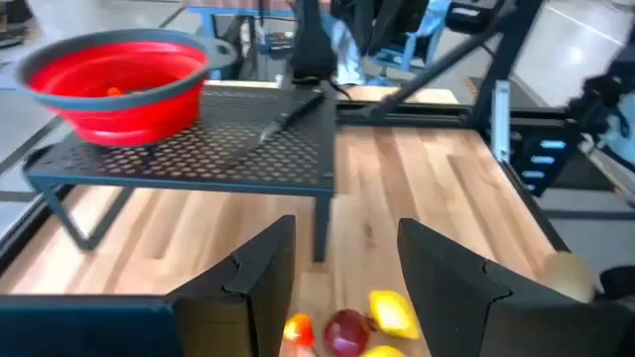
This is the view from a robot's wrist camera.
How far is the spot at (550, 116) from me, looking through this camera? It's about 702 mm away.
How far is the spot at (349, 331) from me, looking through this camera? It's about 317 mm away.
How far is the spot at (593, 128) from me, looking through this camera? It's about 679 mm away.
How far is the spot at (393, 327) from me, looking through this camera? It's about 336 mm away.
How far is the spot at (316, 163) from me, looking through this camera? It's about 359 mm away.
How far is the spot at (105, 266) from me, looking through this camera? It's about 404 mm away.
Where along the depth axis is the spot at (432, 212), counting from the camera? About 496 mm.
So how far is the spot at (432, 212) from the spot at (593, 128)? Estimated: 479 mm.
